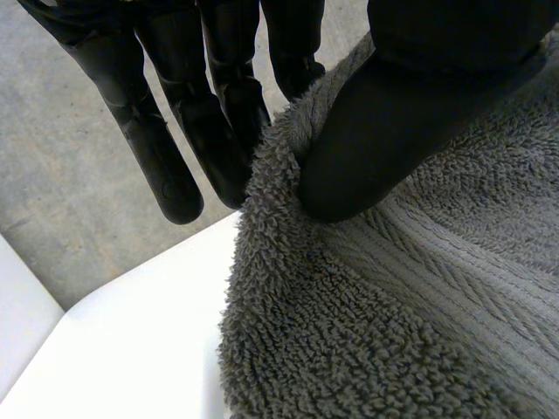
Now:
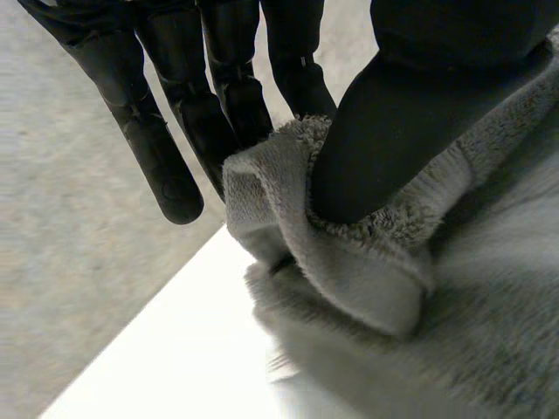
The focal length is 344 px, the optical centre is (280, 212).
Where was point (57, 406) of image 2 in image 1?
[178, 250]
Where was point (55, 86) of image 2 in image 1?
out of view
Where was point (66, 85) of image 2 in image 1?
out of view
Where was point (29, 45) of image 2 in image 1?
out of view
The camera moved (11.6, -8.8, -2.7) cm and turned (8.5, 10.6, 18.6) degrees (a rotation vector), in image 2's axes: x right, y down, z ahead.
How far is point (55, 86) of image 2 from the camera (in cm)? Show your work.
Same point in image 1: out of view, so can't triangulate
Depth ≈ 53.0 cm
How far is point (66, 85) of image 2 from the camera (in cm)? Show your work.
Same point in image 1: out of view, so can't triangulate
Depth ≈ 53.7 cm
